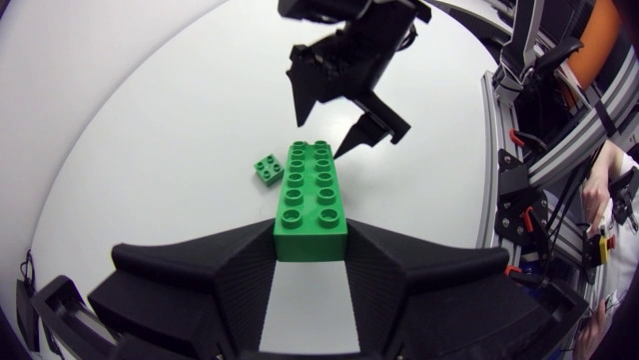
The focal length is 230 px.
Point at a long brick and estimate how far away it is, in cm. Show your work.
Position in the image: (311, 185)
Endpoints: (279, 201), (341, 201)
Apparent span = 341 - 279 = 62 px
Physical span: about 3.1 cm
Depth = focal length * physical span / apparent span = 230 * 3.1 / 62 = 11.5 cm
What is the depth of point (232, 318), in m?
0.045
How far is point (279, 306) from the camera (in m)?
0.234
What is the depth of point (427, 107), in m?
0.384
